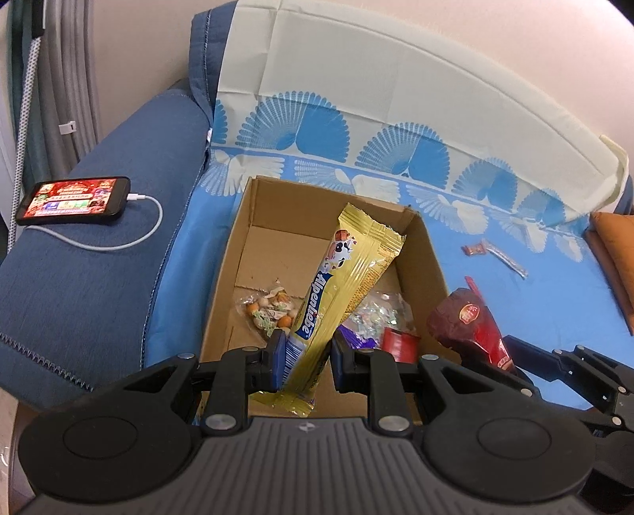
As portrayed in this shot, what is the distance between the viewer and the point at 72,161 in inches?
22.64

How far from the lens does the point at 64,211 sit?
0.245 metres

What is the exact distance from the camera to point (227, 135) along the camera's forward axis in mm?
606

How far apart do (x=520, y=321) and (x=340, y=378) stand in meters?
0.612

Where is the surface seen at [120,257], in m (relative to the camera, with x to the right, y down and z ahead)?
(-0.206, -0.008, 0.275)

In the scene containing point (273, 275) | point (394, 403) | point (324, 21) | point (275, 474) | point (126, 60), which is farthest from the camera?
point (126, 60)

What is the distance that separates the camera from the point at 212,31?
460 mm

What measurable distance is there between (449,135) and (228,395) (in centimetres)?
79.4

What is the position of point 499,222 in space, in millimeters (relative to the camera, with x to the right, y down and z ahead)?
(562, -124, 739)

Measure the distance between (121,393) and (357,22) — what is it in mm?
725

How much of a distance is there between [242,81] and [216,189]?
249mm

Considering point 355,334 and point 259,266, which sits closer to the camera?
point 355,334

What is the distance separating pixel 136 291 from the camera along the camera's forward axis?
0.302 metres

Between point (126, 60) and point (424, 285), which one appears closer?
point (424, 285)

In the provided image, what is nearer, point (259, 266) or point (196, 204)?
point (259, 266)

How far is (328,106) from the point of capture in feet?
1.978

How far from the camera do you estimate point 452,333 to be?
150 millimetres

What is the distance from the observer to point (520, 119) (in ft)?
2.006

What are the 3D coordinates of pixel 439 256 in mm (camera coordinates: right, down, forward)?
(278, -17, 588)

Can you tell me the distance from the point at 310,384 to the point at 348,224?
0.084 metres

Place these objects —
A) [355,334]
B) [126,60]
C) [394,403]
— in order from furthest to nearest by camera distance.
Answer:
[126,60] > [355,334] > [394,403]

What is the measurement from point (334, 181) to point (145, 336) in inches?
20.80

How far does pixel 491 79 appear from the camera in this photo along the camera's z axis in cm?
55.0
